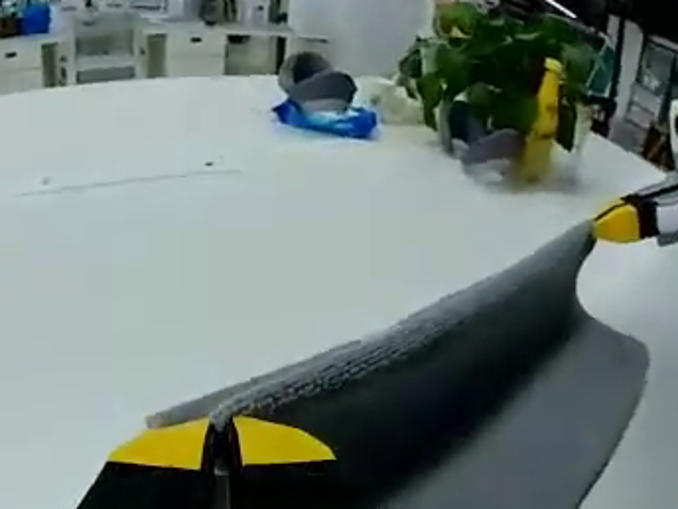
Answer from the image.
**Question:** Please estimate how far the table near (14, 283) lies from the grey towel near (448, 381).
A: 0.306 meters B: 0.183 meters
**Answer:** A

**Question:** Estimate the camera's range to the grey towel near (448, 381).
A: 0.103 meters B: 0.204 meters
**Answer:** B

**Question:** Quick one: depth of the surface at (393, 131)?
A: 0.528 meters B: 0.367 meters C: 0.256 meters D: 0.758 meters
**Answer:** D

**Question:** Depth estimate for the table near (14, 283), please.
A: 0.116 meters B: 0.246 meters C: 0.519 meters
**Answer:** B

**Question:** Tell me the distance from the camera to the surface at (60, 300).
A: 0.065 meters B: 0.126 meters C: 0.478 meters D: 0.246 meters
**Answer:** D

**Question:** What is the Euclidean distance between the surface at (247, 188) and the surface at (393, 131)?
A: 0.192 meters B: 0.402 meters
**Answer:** B

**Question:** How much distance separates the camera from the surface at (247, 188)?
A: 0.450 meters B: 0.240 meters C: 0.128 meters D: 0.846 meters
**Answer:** A

